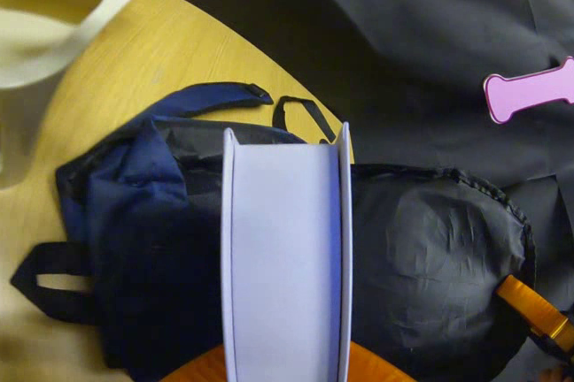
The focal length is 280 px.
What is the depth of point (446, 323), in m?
0.22
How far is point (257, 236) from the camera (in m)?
0.10
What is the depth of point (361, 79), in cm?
44.3
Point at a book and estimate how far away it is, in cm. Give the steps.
Pixel: (286, 290)
Endpoints: (222, 309), (351, 309)
Size in the image = 351 - 222 = 129 px
Actual size: about 4.5 cm
Depth = focal length * actual size / size in the image = 280 * 4.5 / 129 = 9.8 cm
